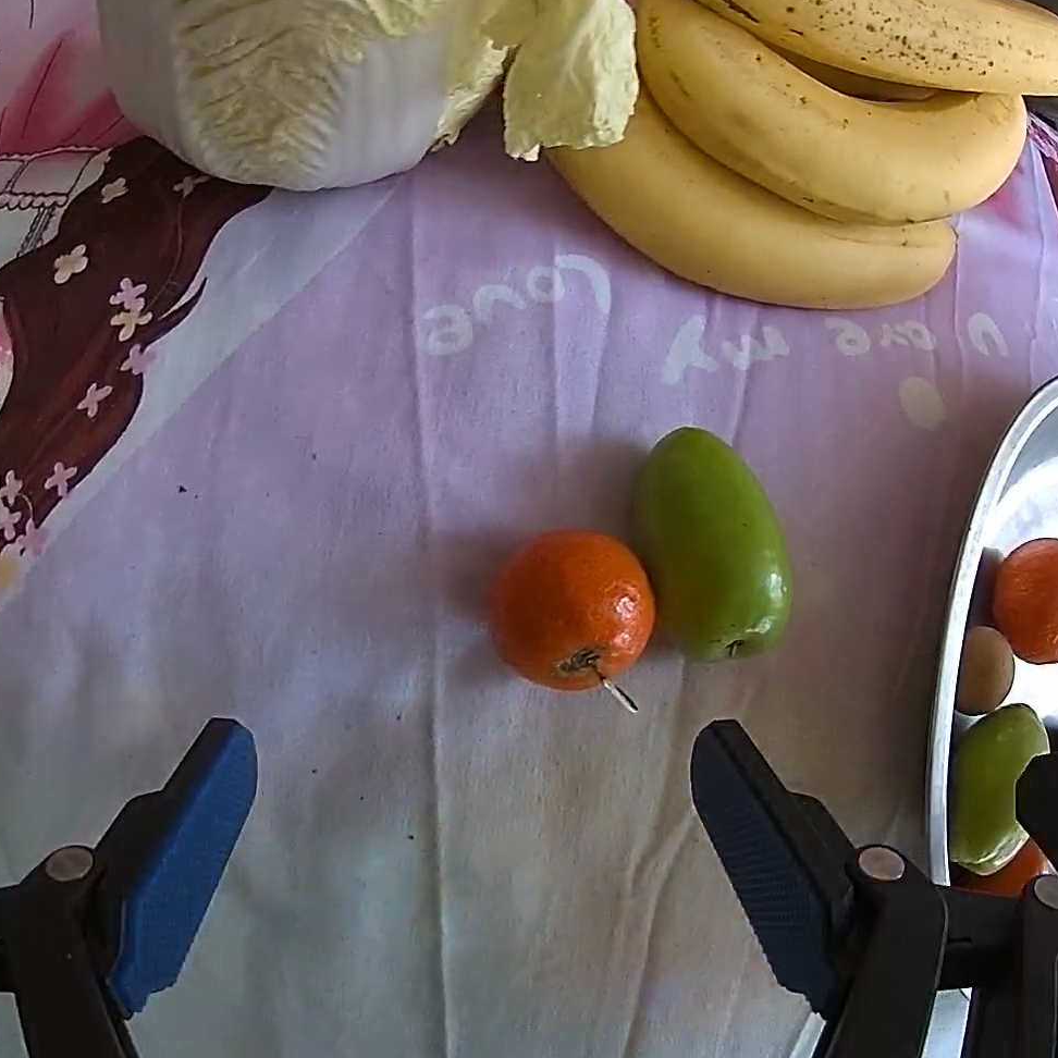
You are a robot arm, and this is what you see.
<question>What's the grasp width for the orange at <571, 602>? I need it in centimetres. Format: JSON</question>
<answer>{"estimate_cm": 3.7}</answer>
<question>depth from camera for the green fruit at <711, 548>
I need it in centimetres. Format: JSON</question>
<answer>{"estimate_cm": 14.4}</answer>
